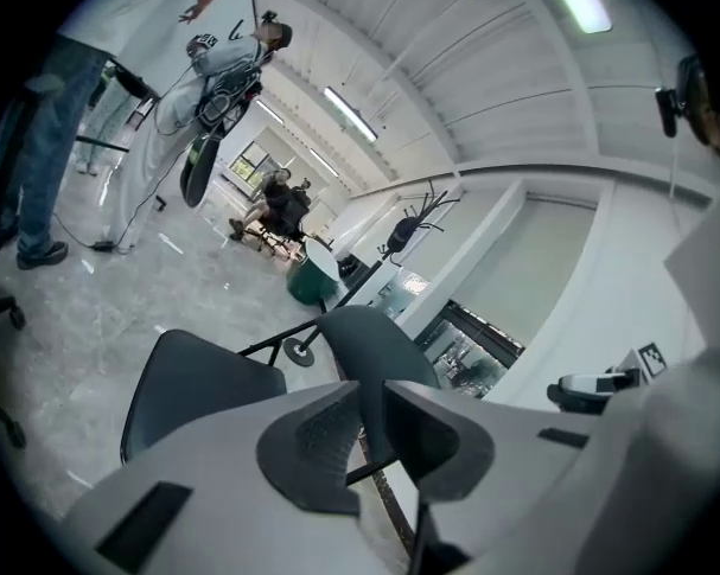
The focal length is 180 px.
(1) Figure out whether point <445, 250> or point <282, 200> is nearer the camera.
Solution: point <445, 250>
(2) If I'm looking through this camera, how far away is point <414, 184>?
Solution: 3.00 meters
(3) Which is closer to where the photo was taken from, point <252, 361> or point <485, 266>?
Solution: point <252, 361>
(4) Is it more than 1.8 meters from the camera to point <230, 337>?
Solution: no
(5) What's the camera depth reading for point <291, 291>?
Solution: 2.27 meters
